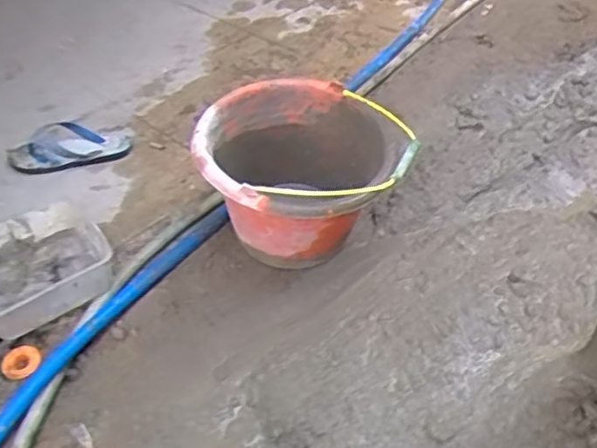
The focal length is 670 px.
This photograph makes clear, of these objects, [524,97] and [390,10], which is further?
[390,10]

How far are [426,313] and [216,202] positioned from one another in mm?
450

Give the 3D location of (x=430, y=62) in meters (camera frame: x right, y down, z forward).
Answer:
(0.308, -0.374, 1.536)

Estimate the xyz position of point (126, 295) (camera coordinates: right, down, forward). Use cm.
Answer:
(-26.2, 10.9, 102.7)

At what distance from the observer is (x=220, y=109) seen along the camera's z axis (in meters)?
1.033

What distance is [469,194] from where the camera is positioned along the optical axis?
1194 mm

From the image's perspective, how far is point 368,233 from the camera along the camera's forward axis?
1125mm

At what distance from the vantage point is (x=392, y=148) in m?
0.966

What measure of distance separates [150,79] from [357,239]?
0.753 meters

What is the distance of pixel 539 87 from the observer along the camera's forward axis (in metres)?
1.419

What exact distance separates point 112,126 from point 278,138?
48.9 cm

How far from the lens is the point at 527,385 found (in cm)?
81.4

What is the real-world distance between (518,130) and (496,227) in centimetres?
35.0

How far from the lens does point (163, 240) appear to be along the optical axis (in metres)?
1.130

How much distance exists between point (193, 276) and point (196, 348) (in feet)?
0.430

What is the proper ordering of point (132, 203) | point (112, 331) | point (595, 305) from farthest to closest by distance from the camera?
point (132, 203)
point (112, 331)
point (595, 305)

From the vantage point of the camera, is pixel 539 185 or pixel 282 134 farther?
pixel 539 185

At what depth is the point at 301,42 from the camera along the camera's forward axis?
1.680 meters

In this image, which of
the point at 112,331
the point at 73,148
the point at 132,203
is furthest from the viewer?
the point at 73,148

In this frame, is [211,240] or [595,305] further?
[211,240]

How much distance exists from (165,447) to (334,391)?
239 mm

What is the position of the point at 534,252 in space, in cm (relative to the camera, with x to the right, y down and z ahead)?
(35.4, 4.2, 98.5)

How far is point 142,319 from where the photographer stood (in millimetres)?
1026
